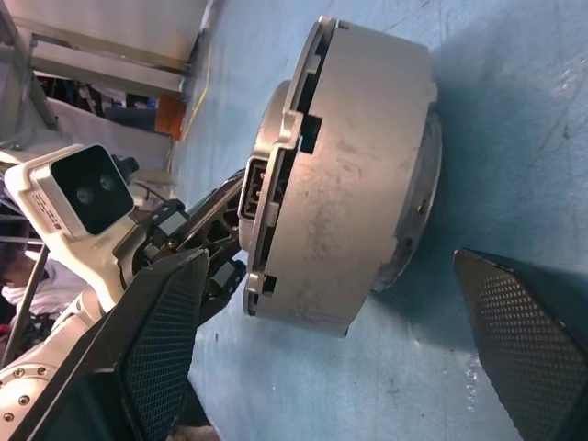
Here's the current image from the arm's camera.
Measured from the camera, the spot at (333,210) is 3.3 in away.
Between the spot at (434,265) and the spot at (16,176), the one lying at greater depth is the spot at (16,176).
Between the spot at (381,58) and the spot at (180,127), the one more in the foreground is the spot at (381,58).
